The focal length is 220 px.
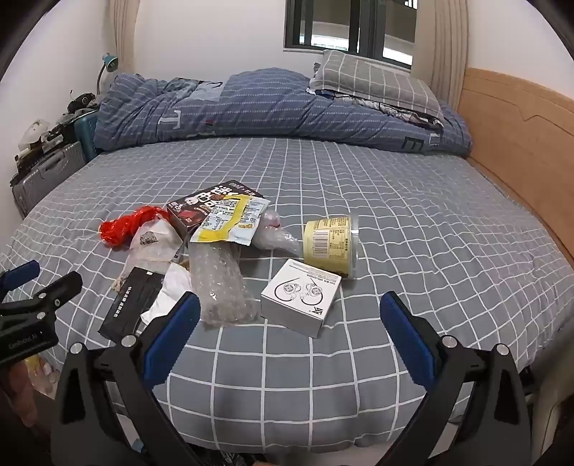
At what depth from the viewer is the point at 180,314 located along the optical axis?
0.082 metres

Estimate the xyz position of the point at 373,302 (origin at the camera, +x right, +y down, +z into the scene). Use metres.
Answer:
(0.105, 0.088, 0.263)

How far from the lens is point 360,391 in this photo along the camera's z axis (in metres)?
0.174

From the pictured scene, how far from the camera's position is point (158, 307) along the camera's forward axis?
225 mm

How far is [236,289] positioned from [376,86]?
1.003 meters

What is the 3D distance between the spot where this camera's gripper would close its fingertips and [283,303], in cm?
9.2

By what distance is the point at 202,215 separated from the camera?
1.015 ft

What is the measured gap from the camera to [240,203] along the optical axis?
31.5cm

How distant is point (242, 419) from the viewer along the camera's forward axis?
0.501 ft

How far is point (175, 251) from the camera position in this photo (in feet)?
0.990

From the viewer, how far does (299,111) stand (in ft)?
2.562

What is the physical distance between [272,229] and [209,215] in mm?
94

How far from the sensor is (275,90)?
76.2 centimetres

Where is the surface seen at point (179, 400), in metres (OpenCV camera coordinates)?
(-0.114, 0.168, 0.154)

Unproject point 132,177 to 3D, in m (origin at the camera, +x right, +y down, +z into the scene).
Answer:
(-0.510, -0.181, 0.554)

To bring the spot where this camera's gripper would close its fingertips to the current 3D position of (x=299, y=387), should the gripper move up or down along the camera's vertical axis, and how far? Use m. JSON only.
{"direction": "down", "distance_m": 0.114}

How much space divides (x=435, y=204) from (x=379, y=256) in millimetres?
285

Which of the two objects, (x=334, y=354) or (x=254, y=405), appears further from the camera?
(x=334, y=354)

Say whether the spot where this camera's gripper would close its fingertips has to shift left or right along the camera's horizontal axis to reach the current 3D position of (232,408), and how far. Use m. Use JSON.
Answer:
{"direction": "left", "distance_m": 0.059}

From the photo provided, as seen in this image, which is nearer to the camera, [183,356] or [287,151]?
[183,356]

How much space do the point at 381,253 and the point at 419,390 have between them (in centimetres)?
22.3

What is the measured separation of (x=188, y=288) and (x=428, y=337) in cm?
24.7

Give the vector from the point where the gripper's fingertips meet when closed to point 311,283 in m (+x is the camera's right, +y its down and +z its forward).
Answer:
(0.020, 0.019, 0.112)

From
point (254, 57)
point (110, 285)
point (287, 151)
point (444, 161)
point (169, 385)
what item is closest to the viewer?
point (169, 385)

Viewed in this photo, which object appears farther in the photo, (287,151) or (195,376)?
(287,151)

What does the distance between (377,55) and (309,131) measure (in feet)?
2.685

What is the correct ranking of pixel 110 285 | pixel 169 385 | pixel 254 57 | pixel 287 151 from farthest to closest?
pixel 254 57, pixel 287 151, pixel 110 285, pixel 169 385
